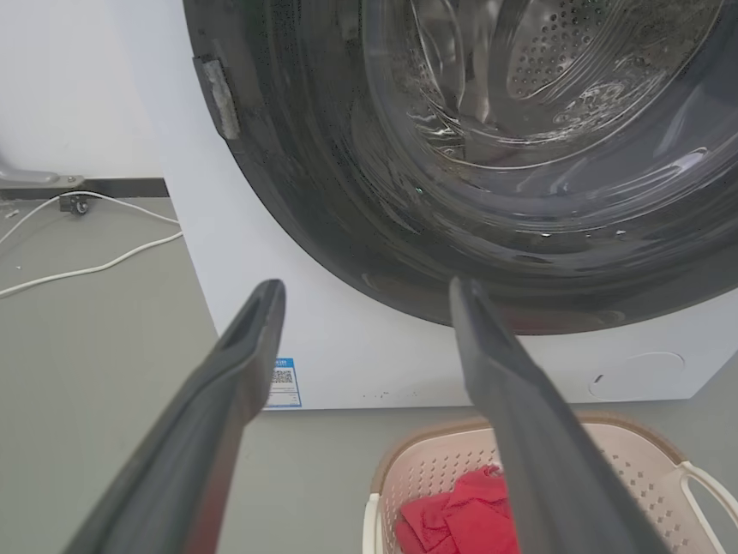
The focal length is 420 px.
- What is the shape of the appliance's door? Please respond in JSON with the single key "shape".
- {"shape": "round"}
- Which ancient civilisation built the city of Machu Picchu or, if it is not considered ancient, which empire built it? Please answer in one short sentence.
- Machu Picchu was built by the Inca Empire in the fifteenth century.
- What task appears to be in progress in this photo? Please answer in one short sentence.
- The task appears to be doing laundry with a washing machine.
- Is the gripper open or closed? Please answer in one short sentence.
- The gripper is open.
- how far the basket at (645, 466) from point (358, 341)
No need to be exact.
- 32 cm
